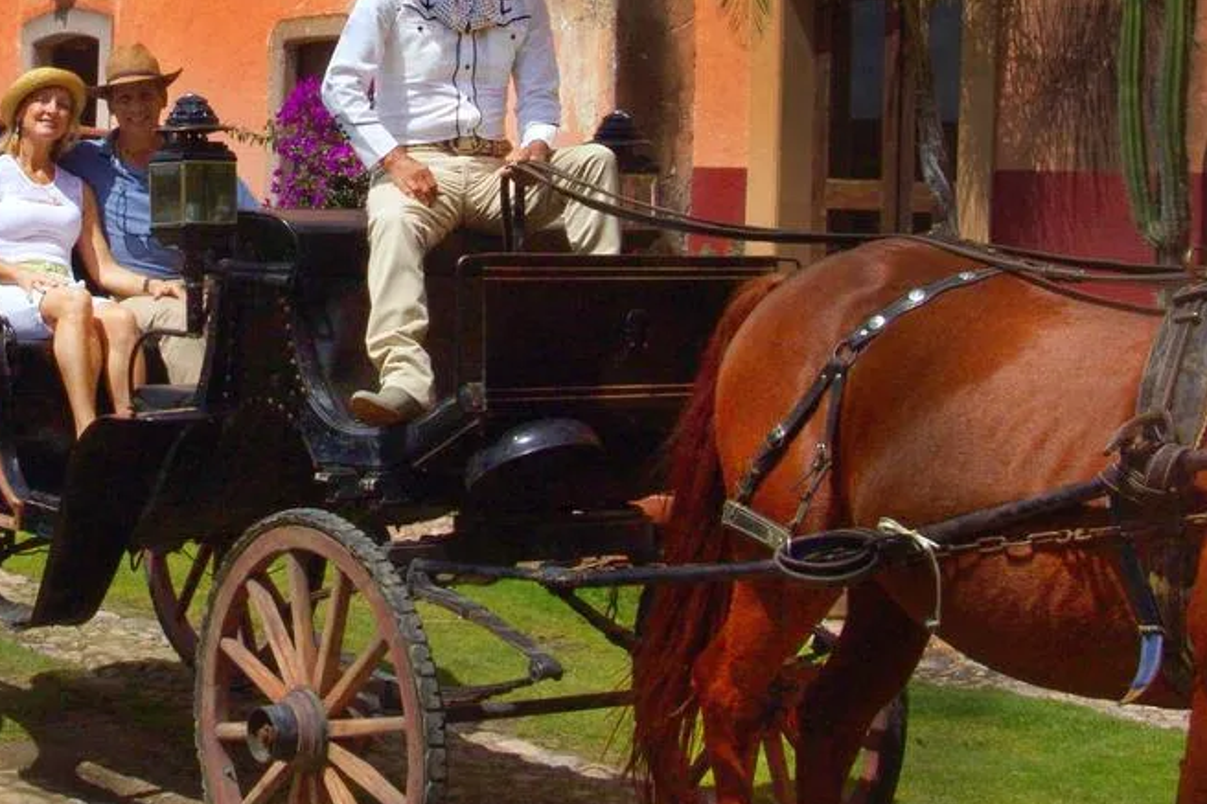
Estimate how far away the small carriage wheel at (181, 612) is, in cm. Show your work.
Opposite edges: (213, 542), (180, 662)
Physical span ≈ 37.7 cm
Span in pixels = √((213 − 180)² + (662 − 542)²) = 124 px
Focal length ≈ 2150 px
Depth = focal length × physical span / span in pixels = 2150 × 37.7 / 124 = 653.7 cm
